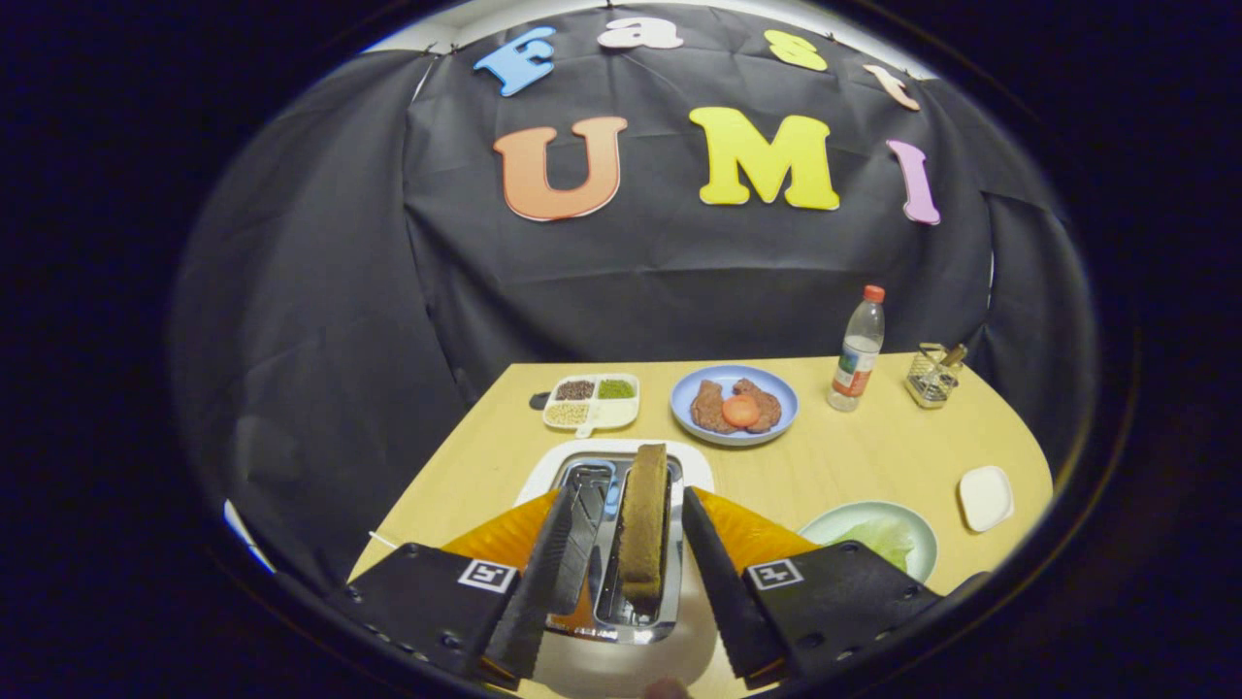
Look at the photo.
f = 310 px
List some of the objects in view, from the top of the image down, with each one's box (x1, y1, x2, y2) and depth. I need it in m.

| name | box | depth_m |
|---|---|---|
| yellow letter M | [689, 107, 839, 210] | 0.499 |
| clear plastic bottle | [828, 285, 885, 412] | 0.380 |
| blue plate | [670, 365, 799, 447] | 0.540 |
| white divided tray | [542, 373, 640, 439] | 0.506 |
| brown meat patty | [733, 379, 782, 434] | 0.455 |
| brown meat patty | [690, 380, 738, 434] | 0.482 |
| tomato slice | [722, 394, 760, 428] | 0.455 |

